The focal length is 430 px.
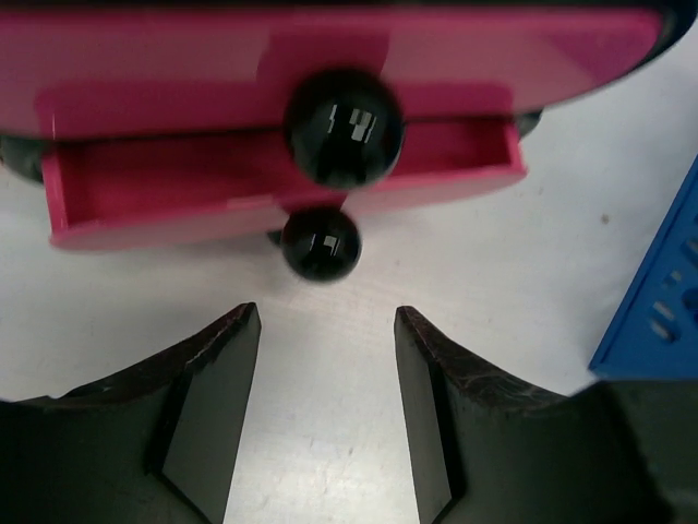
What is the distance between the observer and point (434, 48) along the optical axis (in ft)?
0.344

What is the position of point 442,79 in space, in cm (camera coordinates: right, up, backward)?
(2.9, 5.3, -12.1)

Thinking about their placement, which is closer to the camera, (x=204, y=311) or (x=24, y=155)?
(x=24, y=155)

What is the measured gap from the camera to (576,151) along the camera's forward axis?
0.307m

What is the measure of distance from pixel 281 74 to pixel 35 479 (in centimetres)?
9.6

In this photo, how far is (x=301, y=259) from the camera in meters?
0.165

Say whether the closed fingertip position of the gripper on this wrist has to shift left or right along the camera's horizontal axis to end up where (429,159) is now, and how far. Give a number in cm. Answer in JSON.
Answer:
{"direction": "right", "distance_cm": 4.1}

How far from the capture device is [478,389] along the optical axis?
0.076 meters

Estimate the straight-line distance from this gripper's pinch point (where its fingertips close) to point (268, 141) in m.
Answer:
0.070

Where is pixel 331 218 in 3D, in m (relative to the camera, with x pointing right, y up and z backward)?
(-0.004, 0.018, -0.164)

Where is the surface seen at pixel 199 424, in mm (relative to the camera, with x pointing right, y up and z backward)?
(-30, -33, -90)

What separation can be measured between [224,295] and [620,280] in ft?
0.900

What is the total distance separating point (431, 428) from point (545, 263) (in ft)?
0.792

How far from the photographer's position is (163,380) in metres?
0.081

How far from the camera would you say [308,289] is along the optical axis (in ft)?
0.836

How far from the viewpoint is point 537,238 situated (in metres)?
0.293

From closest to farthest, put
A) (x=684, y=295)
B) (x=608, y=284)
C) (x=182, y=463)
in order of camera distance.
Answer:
(x=182, y=463)
(x=684, y=295)
(x=608, y=284)

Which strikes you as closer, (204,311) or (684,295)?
(204,311)

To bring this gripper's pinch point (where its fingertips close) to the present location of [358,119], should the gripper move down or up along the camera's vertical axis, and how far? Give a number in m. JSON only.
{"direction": "up", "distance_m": 0.051}

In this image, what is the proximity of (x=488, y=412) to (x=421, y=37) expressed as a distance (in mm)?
85

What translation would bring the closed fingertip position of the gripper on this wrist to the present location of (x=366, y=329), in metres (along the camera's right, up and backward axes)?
(0.021, -0.022, -0.111)

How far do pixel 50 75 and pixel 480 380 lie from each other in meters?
0.116

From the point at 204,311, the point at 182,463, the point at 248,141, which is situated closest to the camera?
the point at 182,463

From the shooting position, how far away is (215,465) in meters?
0.101

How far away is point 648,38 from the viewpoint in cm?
11.1

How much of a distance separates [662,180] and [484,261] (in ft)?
0.547

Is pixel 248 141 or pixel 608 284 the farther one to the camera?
pixel 608 284
